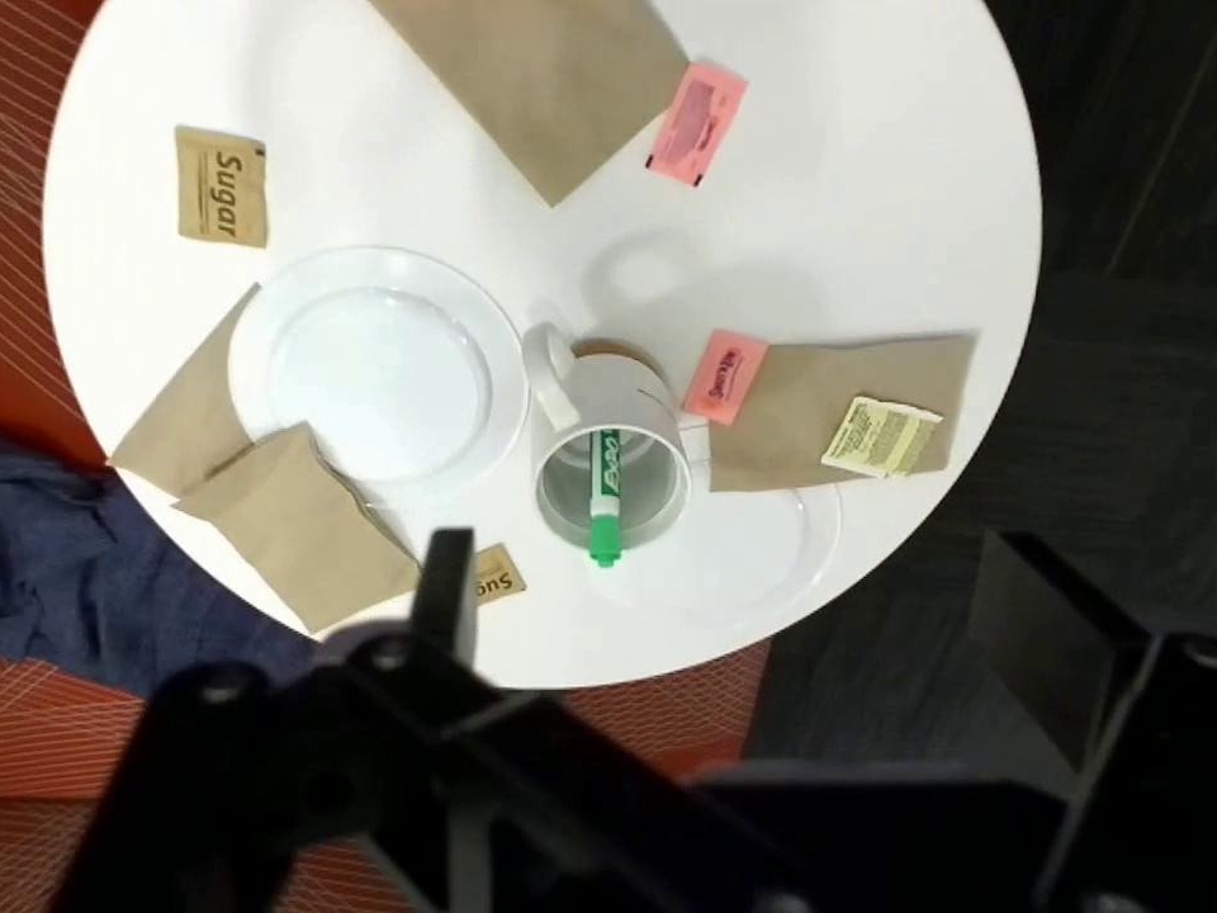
Depth of the brown napkin @ (560, 67) from the viewer, in mm?
493 millimetres

Could you tell me whether the pink packet @ (701, 112) would fit into a gap 20 millimetres wide? True or false?
false

Measure the brown napkin @ (560, 67) to the pink packet @ (701, 112), straight line. (in mm)
81 millimetres

How far are the mug @ (600, 391) and the green marker @ (606, 537) from each other, in mm?
81 millimetres

